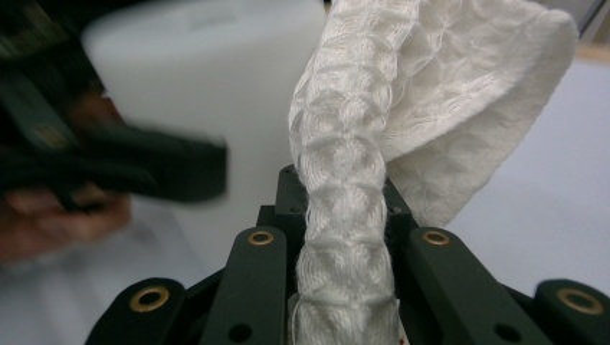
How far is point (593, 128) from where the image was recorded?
0.799ft

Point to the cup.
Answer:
(194,65)

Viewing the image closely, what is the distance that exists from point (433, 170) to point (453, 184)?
0.011 m

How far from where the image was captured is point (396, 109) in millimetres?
105

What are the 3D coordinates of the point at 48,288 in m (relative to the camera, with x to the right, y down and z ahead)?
(-0.170, 0.077, 0.205)

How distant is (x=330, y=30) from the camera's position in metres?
0.089

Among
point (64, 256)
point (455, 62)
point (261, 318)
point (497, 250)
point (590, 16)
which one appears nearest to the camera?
point (261, 318)

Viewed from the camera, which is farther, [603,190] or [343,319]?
[603,190]

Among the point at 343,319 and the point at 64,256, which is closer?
the point at 343,319

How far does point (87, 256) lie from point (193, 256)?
3.21 inches

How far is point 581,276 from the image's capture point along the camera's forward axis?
0.167 metres

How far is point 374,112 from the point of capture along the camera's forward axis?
0.263 feet

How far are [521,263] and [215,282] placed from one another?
18.1 cm

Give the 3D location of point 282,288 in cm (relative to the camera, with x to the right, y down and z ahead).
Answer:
(-0.4, 2.1, 5.7)

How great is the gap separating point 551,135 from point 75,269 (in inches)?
14.43

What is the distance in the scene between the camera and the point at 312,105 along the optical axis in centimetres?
8.2

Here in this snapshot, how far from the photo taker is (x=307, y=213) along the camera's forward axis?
3.08 inches

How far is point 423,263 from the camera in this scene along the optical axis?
0.064m

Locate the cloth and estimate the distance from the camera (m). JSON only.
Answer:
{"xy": [432, 92], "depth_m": 0.105}
